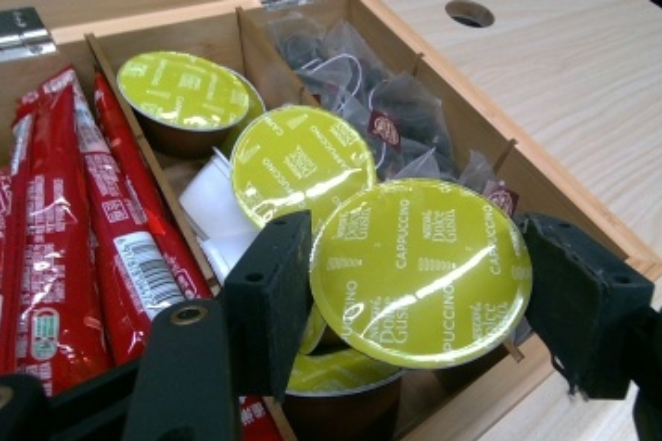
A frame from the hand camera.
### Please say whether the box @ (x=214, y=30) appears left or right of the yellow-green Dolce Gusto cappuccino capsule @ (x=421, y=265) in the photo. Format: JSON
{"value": "left"}

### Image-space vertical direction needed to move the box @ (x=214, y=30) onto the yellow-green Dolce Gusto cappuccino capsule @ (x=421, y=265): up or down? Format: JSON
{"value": "down"}

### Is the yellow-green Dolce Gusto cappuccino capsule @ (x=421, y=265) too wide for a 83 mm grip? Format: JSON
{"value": false}

